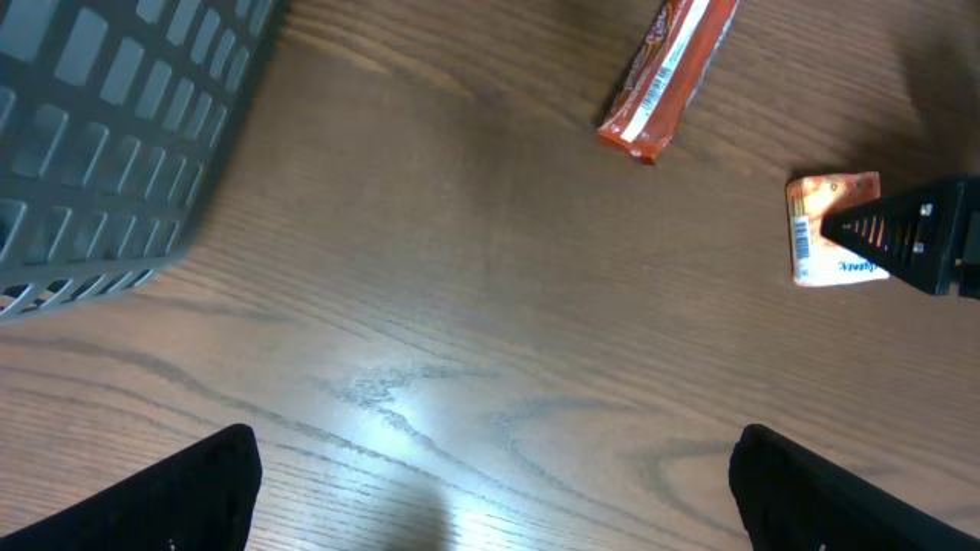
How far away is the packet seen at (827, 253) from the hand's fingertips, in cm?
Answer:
34cm
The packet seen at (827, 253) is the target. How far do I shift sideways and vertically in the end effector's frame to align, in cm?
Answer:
right: 23cm, down: 6cm
